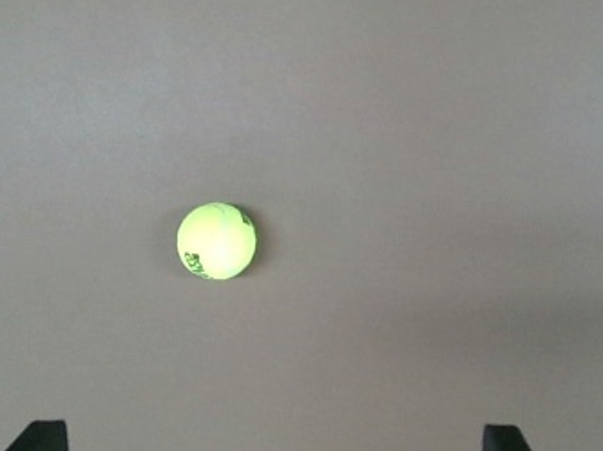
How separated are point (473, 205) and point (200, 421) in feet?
1.074

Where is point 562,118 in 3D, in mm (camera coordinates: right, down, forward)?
(237, -97, 628)

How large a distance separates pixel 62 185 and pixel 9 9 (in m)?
0.167

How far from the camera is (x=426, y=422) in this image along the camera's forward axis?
66.5 centimetres

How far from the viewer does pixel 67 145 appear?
65.2 cm

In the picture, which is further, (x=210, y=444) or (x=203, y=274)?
(x=210, y=444)

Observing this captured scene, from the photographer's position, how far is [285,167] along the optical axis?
0.644m

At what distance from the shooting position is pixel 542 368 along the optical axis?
654mm

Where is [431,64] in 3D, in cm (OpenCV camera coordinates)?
(11.8, -14.6, 62.8)

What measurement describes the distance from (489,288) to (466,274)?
0.026 metres

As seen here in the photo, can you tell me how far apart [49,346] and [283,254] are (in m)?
0.240

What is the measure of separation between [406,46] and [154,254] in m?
0.300

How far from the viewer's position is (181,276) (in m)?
0.660

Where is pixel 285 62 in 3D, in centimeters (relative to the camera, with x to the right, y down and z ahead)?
(-1.5, -14.8, 63.4)

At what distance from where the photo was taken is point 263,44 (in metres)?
0.633

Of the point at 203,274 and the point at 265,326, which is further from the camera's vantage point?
the point at 265,326

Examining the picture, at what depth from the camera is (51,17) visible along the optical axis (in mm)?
639

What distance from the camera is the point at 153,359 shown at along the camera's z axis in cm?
67.0

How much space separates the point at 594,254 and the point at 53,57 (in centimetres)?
53.0

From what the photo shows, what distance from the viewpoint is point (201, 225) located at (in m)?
0.596
